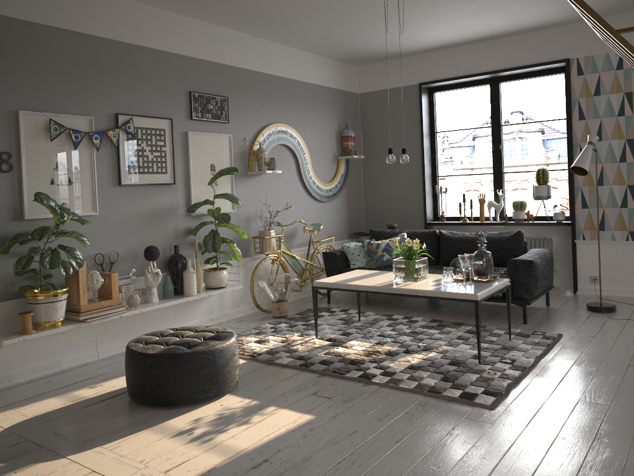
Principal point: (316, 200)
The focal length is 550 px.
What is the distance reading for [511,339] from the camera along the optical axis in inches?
173

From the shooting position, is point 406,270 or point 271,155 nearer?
point 406,270

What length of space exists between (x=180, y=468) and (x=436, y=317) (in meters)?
3.28

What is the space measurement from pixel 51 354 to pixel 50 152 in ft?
4.97

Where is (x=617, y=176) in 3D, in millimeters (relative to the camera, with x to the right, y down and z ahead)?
(3232, -260, 5890)

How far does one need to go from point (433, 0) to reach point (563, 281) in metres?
3.64

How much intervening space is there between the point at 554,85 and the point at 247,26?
33957mm

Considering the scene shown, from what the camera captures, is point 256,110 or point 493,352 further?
point 256,110

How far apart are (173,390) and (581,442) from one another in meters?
2.24

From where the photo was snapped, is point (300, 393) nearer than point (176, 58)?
Yes

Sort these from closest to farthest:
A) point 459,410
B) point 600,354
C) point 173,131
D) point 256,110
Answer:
point 459,410 < point 600,354 < point 173,131 < point 256,110

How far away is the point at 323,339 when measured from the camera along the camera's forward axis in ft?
15.2

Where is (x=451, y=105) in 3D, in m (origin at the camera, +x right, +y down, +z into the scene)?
(9.65, -6.83, 39.26)

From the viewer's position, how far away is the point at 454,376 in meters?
3.59

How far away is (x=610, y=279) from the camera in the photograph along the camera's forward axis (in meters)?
5.96

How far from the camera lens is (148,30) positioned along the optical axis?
490 centimetres

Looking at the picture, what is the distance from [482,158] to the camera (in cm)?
3807

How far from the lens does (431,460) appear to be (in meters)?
2.55

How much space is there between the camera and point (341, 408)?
126 inches

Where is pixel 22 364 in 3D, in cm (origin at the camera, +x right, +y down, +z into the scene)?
(-212, 118, 395)

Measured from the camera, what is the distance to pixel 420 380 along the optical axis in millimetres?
3539

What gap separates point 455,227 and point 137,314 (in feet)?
14.1

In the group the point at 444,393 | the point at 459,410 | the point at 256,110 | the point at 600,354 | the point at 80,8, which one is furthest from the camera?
the point at 256,110
